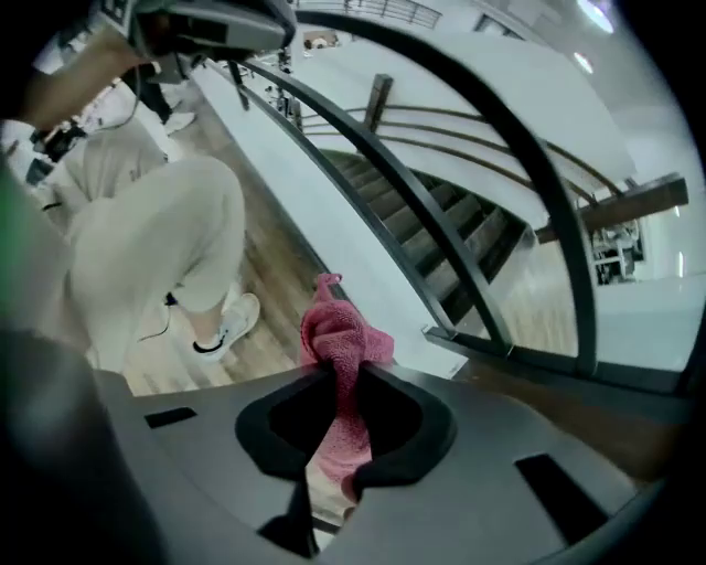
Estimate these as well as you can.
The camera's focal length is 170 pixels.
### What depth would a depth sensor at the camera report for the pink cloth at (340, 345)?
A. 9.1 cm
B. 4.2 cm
A

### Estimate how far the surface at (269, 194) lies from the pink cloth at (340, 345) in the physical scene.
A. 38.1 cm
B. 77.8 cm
B

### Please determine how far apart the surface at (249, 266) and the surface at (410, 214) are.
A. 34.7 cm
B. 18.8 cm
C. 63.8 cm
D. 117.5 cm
D

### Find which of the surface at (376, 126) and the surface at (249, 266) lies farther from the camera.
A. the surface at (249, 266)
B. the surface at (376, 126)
B

